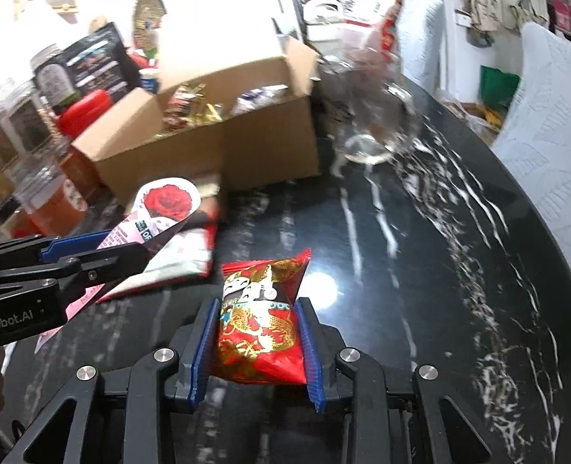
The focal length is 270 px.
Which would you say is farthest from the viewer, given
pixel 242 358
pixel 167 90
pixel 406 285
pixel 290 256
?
pixel 167 90

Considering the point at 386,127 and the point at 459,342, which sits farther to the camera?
the point at 386,127

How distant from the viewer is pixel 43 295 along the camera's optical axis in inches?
2.55

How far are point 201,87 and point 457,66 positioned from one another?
2066mm

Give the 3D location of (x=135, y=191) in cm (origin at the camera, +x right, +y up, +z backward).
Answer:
(-16.5, 4.6, -26.0)

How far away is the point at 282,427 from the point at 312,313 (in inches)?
3.14

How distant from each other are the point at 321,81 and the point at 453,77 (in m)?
2.066

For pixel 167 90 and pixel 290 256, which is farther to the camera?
pixel 167 90

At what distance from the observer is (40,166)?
10.19 inches

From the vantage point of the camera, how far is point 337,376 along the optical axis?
0.073 meters

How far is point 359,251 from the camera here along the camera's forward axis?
197 millimetres

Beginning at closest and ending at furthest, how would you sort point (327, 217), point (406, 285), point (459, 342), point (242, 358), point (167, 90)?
point (242, 358) < point (459, 342) < point (406, 285) < point (327, 217) < point (167, 90)

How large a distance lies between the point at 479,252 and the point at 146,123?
451 mm

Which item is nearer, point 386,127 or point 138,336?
point 138,336

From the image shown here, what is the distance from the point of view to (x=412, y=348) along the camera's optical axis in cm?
13.9

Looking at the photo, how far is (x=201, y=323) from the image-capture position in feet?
0.309

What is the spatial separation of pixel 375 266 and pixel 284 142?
0.137 metres

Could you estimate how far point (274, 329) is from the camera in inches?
3.86

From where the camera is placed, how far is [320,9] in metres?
0.482

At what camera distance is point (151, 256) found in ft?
0.476

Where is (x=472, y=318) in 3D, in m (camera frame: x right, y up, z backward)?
(0.128, -0.057, -0.140)

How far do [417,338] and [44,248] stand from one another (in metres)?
0.247

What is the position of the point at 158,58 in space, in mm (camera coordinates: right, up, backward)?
(-235, 338, -391)
